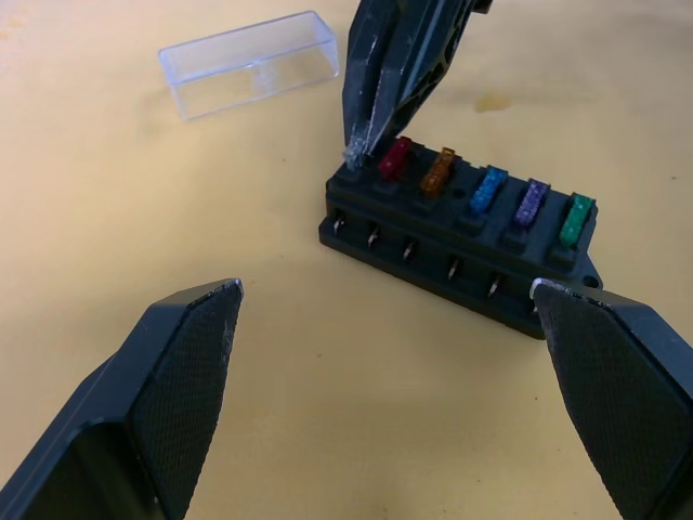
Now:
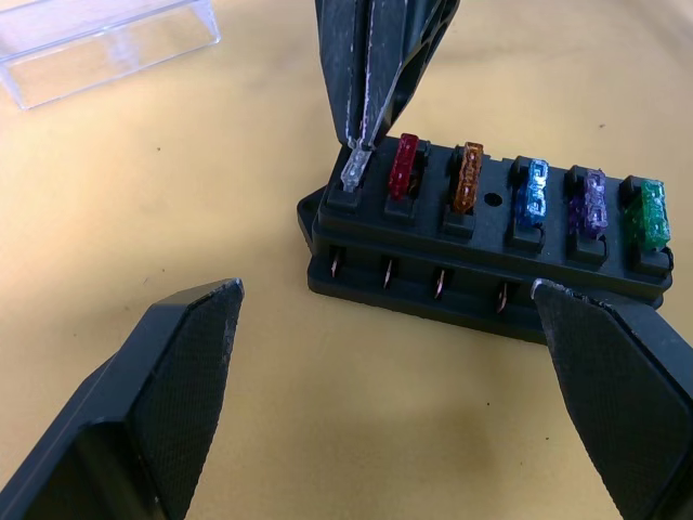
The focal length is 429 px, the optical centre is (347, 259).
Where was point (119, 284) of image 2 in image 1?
[189, 236]
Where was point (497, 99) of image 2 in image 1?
[521, 124]
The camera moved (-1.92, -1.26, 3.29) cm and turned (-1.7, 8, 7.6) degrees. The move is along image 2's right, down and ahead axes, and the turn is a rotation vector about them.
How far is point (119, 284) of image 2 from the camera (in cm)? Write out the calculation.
Same point in image 1: (189, 236)
Lens distortion: small
With the camera's turn undone = (189, 236) rotated by (1.7, -8, -7.6) degrees = (114, 248)
Disparity in y = 248 - 284 = -36 px
Pixels from centre = 248 - 259 = -11 px
Depth = (focal length * move down - pixels from centre * move ahead) / disparity = (429 * (-1.26) - (-11) * 3.29) / (-36) = (-540.54 - (-36.19)) / (-36) = -504.35 / (-36) = 14.0 cm
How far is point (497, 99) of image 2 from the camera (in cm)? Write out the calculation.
Same point in image 1: (521, 124)
Lens distortion: small
With the camera's turn undone = (521, 124) rotated by (1.7, -8, -7.6) degrees = (437, 99)
Disparity in x = 437 - 497 = -60 px
Pixels from centre = 437 - 347 = 90 px
Depth = (focal length * move right - pixels from centre * move ahead) / disparity = (429 * (-1.92) - 90 * 3.29) / (-60) = (-823.68 - 296.1) / (-60) = -1119.78 / (-60) = 18.7 cm
